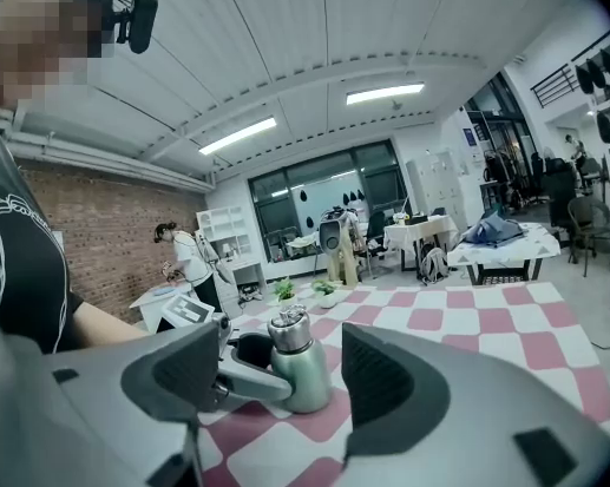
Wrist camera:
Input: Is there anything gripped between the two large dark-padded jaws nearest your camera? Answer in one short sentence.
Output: No, those jaws are open and not gripping anything.
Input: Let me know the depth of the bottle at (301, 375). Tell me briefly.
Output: The bottle at (301, 375) sits about 0.18 m away.
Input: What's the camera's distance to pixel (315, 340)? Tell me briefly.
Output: 0.21 m, roughly.
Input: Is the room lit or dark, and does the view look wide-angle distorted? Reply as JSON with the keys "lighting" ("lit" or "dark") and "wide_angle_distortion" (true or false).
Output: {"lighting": "lit", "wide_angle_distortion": true}
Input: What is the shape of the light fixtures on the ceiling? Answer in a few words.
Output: Long, thin bars
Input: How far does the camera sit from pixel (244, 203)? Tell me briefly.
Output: It's roughly 3.90 m from the lens.
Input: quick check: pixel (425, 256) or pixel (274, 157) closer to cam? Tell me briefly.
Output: Pixel (425, 256), it seems.
